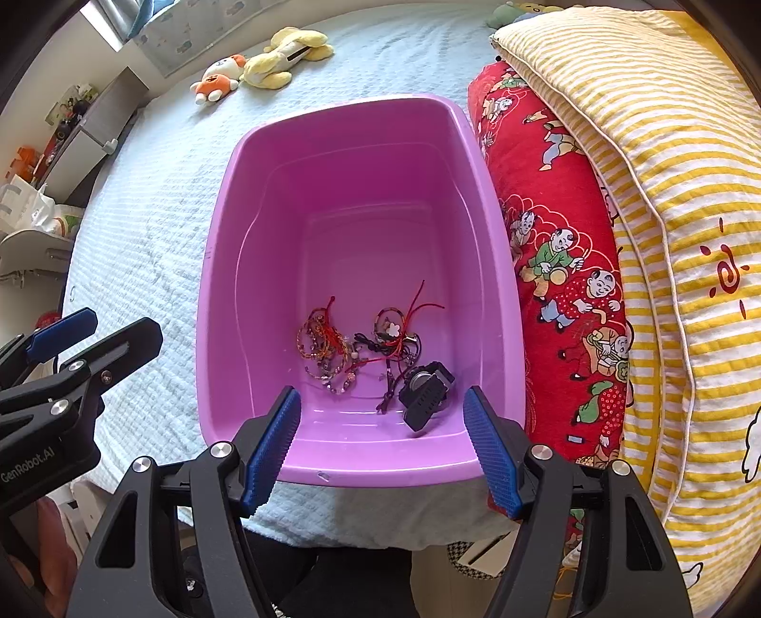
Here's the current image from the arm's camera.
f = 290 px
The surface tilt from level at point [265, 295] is 87 deg.
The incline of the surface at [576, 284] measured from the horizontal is 50 deg.
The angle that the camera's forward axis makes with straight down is 16 deg.
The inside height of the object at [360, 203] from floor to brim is 17.8 centimetres.
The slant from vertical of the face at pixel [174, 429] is 90 deg.
